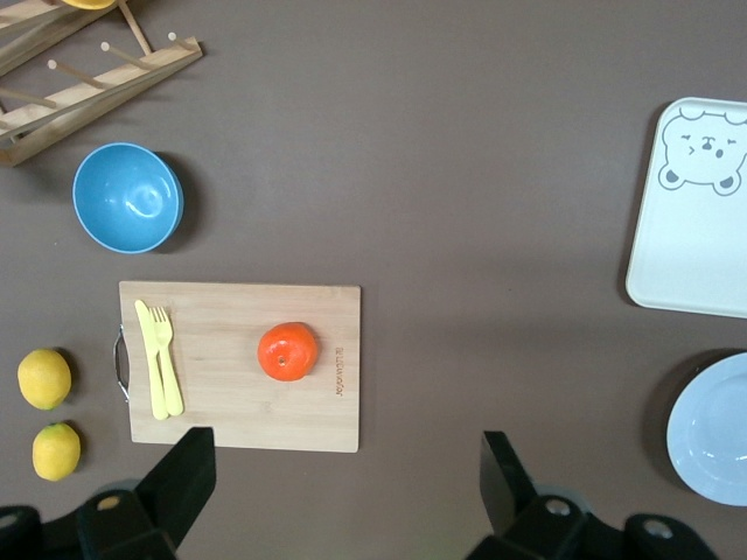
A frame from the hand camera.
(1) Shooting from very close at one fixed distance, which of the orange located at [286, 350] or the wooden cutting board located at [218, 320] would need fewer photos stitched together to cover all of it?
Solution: The orange.
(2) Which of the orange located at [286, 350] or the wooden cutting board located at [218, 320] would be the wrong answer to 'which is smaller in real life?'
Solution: The wooden cutting board.
